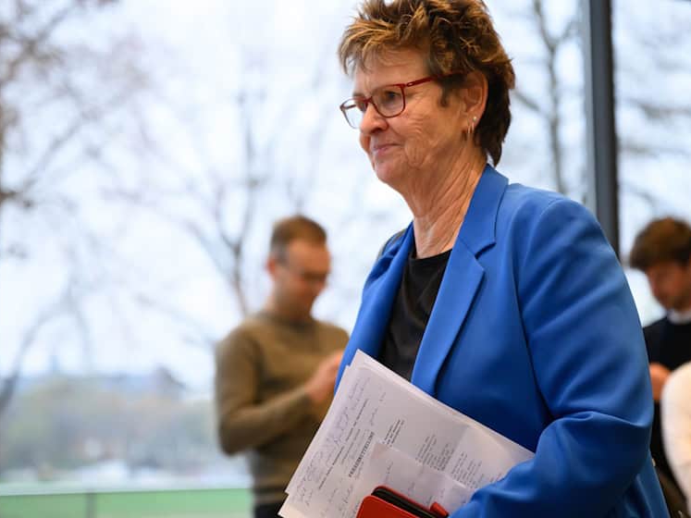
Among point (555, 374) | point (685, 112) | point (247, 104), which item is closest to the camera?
point (555, 374)

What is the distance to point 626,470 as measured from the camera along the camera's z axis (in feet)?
8.88

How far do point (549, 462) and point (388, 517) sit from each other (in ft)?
0.93

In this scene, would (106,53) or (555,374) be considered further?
(106,53)

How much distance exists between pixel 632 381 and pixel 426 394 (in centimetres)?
31

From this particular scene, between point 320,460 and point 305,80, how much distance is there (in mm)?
5421

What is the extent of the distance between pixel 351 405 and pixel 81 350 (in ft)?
15.0

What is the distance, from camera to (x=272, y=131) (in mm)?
8209

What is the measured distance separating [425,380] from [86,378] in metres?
4.70

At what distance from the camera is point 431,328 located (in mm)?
2979

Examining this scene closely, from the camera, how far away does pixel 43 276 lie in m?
7.26

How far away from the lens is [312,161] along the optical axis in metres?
8.33

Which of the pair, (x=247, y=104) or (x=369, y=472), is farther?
(x=247, y=104)

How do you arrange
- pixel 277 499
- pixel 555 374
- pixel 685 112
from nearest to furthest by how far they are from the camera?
pixel 555 374
pixel 277 499
pixel 685 112

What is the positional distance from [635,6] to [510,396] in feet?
24.3

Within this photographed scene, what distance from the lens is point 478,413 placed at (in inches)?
113

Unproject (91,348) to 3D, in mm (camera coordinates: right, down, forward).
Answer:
(-893, 314, 7489)

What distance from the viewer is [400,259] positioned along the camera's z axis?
3448 millimetres

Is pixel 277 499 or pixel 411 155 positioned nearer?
pixel 411 155

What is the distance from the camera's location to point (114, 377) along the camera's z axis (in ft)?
24.9

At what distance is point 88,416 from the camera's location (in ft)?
24.8

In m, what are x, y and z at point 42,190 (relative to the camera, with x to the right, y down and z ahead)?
(-1.04, -0.24, 7.28)

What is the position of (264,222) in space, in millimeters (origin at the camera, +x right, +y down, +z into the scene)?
(-311, -140, 8132)
